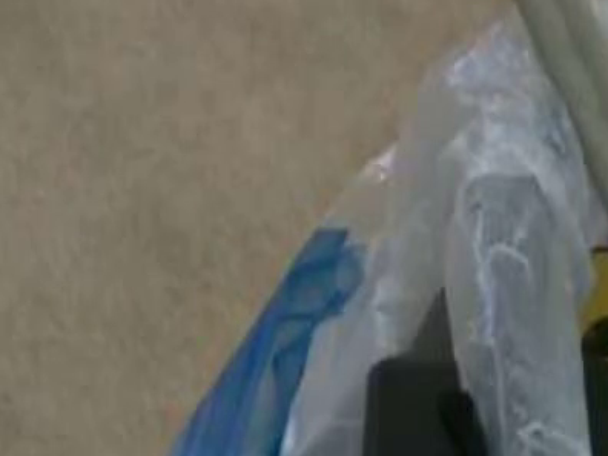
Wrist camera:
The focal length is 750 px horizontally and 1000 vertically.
The spot at (567, 99) appears at a camera distance of 12.8cm.
In the depth comparison of the spot at (33, 191) and the spot at (278, 134), the closer one is the spot at (33, 191).
Of the two, the spot at (479, 6) and the spot at (166, 85), the farther is the spot at (479, 6).
